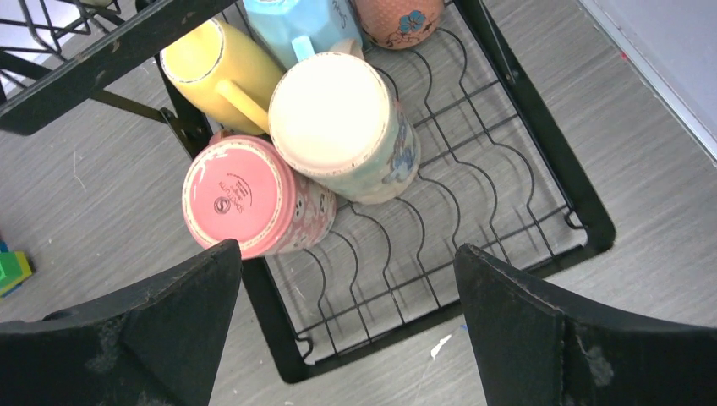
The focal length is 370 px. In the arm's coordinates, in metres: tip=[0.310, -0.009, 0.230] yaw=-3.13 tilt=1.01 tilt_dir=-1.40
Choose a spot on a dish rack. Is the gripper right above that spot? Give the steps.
Dish rack: pixel (347, 295)
Going straight down, the gripper lands at: (402, 250)
Gap right in the image ≈ -0.057 m
Gap up in the image ≈ -0.045 m
Image right, in the arm's axes = (cos(yaw), sin(yaw)) = (cos(-3.13), sin(-3.13)) = (-1.000, -0.012)
Image up, in the arm's axes = (-sin(yaw), cos(yaw)) = (0.012, -1.000)
Move = gap right × image right + gap up × image up = -0.057 × (-1.000, -0.012) + (-0.045) × (0.012, -1.000) = (0.056, 0.046) m
New position = tip + move = (0.310, -0.009) + (0.056, 0.046) = (0.366, 0.037) m
Distance to move = √(0.056² + 0.046²) = 0.072 m
Lined up (within 0.02 m)? 0.072 ≥ 0.02, so no
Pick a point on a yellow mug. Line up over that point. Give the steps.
Yellow mug: pixel (220, 69)
Going straight down, the gripper lands at: (402, 250)
Gap right in the image ≈ -0.121 m
Gap up in the image ≈ 0.135 m
Image right, in the arm's axes = (cos(yaw), sin(yaw)) = (cos(-3.13), sin(-3.13)) = (-1.000, -0.012)
Image up, in the arm's axes = (-sin(yaw), cos(yaw)) = (0.012, -1.000)
Move = gap right × image right + gap up × image up = -0.121 × (-1.000, -0.012) + 0.135 × (0.012, -1.000) = (0.123, -0.134) m
New position = tip + move = (0.310, -0.009) + (0.123, -0.134) = (0.433, -0.143) m
Distance to move = √(0.123² + (-0.134)²) = 0.182 m
Lined up before the move (within 0.02 m)? 0.182 ≥ 0.02, so no
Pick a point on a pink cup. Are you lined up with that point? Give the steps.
Pink cup: pixel (254, 203)
Going straight down, the gripper lands at: (402, 250)
Gap right in the image ≈ -0.084 m
Gap up in the image ≈ 0.031 m
Image right, in the arm's axes = (cos(yaw), sin(yaw)) = (cos(-3.13), sin(-3.13)) = (-1.000, -0.012)
Image up, in the arm's axes = (-sin(yaw), cos(yaw)) = (0.012, -1.000)
Move = gap right × image right + gap up × image up = -0.084 × (-1.000, -0.012) + 0.031 × (0.012, -1.000) = (0.084, -0.030) m
New position = tip + move = (0.310, -0.009) + (0.084, -0.030) = (0.394, -0.039) m
Distance to move = √(0.084² + (-0.030)²) = 0.089 m
Lined up (within 0.02 m)? 0.089 ≥ 0.02, so no
